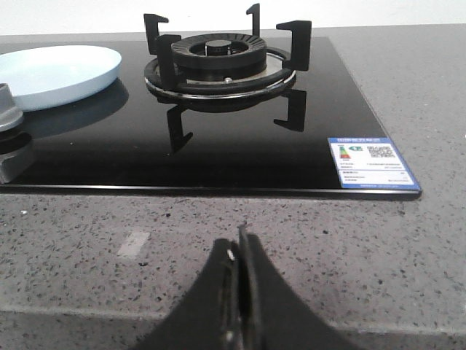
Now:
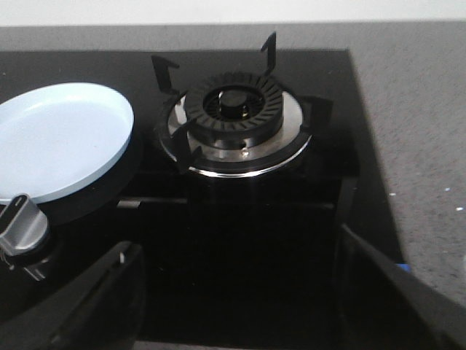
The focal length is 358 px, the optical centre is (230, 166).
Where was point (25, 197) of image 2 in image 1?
[4, 84]
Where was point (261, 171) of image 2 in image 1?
[243, 94]
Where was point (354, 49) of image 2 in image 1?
[332, 39]
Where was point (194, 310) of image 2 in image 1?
[168, 172]
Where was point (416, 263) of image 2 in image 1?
[400, 144]
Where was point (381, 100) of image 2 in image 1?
[359, 62]
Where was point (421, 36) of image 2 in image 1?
[393, 32]
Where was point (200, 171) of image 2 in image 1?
[183, 95]
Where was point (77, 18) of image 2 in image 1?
[80, 27]
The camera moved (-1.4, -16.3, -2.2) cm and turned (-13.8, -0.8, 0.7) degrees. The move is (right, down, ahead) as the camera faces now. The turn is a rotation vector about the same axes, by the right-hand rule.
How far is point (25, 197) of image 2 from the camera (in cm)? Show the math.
In image 1: (4, 84)
Lens distortion: small
Corrected for the turn = (4, 84) rotated by (13.8, 0.8, -0.7) degrees = (-10, -10)
Parallax in y = -10 − 197 = -207 px
Pixels from centre = -10 − 166 = -176 px
Depth = (focal length × move down − pixels from centre × move ahead) ÷ parallax = (358 × (-16.3) − (-176) × (-2.2)) ÷ (-207) = (-5835.4 − 387.2) ÷ (-207) = -6222.6 ÷ (-207) = 30.1 cm
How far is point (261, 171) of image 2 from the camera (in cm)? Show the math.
In image 1: (243, 94)
Lens distortion: small
Corrected for the turn = (243, 94) rotated by (13.8, 0.8, -0.7) degrees = (248, -3)
Parallax in y = -3 − 171 = -174 px
Pixels from centre = -3 − 166 = -169 px
Depth = (focal length × move down − pixels from centre × move ahead) ÷ parallax = (358 × (-16.3) − (-169) × (-2.2)) ÷ (-174) = (-5835.4 − 371.8) ÷ (-174) = -6207.2 ÷ (-174) = 35.7 cm
